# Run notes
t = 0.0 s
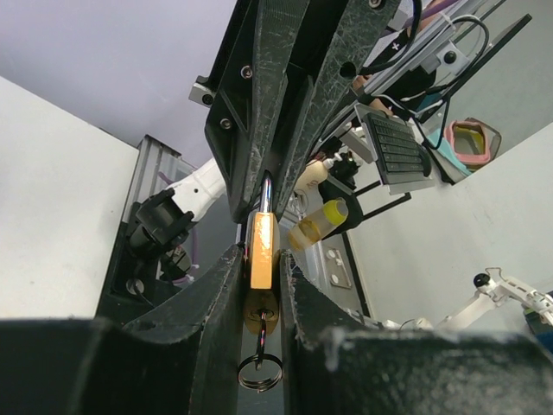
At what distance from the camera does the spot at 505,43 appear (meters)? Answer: 0.592 m.
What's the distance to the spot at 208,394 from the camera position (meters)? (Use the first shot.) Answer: 0.068 m.
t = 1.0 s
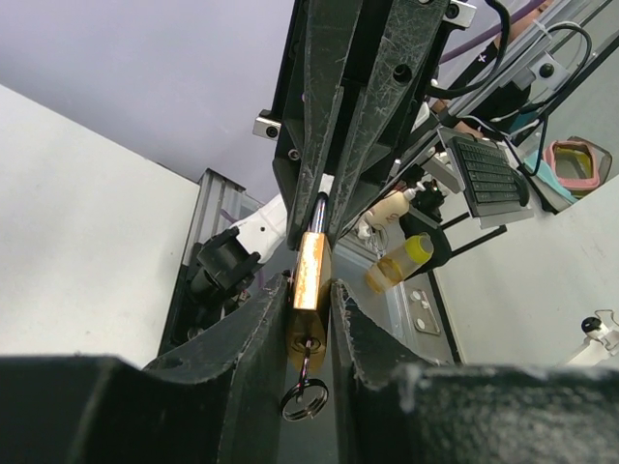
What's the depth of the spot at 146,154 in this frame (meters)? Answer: 0.854 m.
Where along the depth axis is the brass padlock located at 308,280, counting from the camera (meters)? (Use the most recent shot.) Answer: 0.126 m.
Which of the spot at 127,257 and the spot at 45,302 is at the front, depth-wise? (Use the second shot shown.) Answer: The spot at 45,302.
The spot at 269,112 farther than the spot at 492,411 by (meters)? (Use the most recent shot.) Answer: 0.191 m.
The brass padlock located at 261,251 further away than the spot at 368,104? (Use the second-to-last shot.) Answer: No.
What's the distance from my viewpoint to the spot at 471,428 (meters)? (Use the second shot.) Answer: 0.030 m.
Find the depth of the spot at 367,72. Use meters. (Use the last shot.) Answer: 0.183 m.
